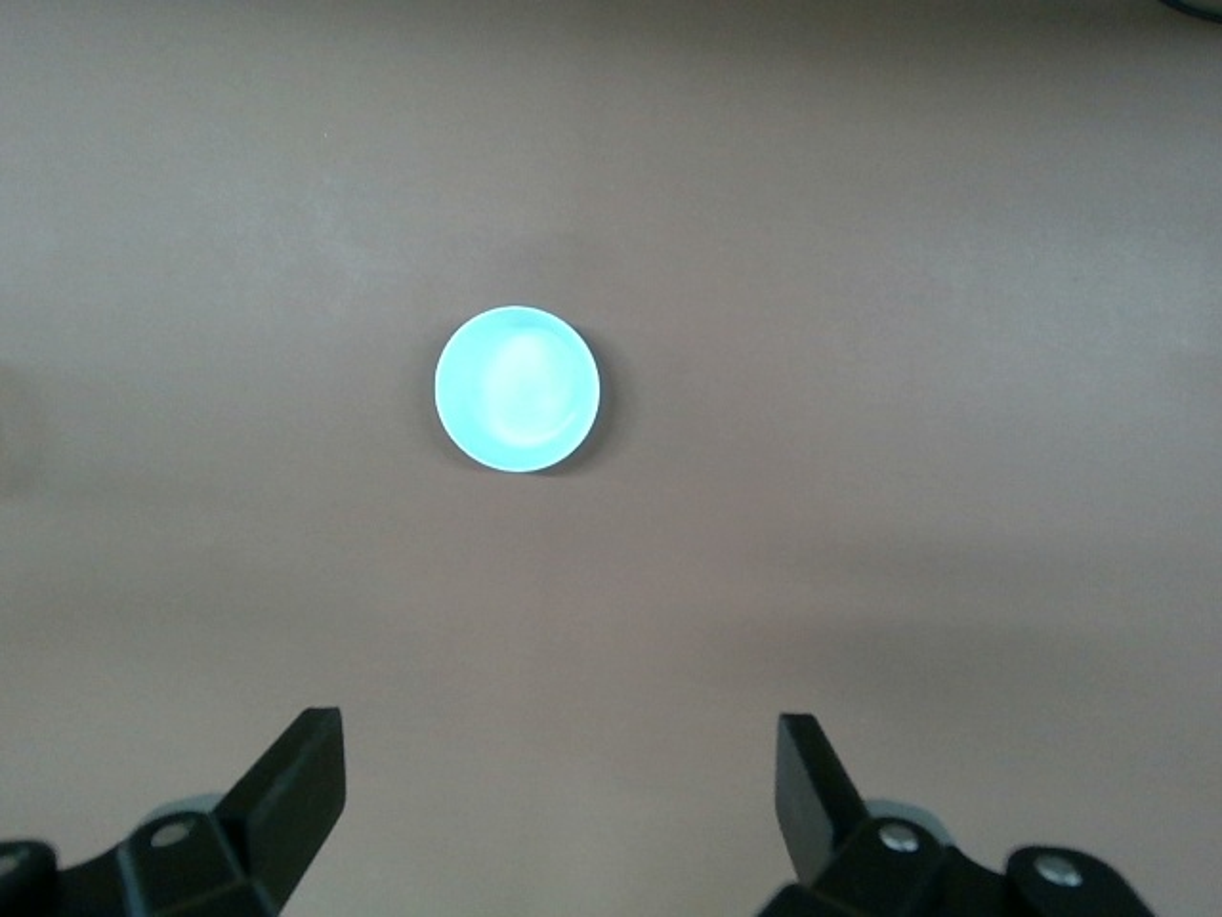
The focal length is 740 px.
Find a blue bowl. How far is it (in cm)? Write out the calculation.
Position in the image: (520, 388)
Edge pixels: (434, 389), (600, 389)
Size in the image = 600 - 434 = 166 px
True size: about 12.3 cm
Depth = focal length * true size / size in the image = 740 * 12.3 / 166 = 54.8 cm
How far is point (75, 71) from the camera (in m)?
0.555
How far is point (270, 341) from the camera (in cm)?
58.0
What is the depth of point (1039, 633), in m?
0.598
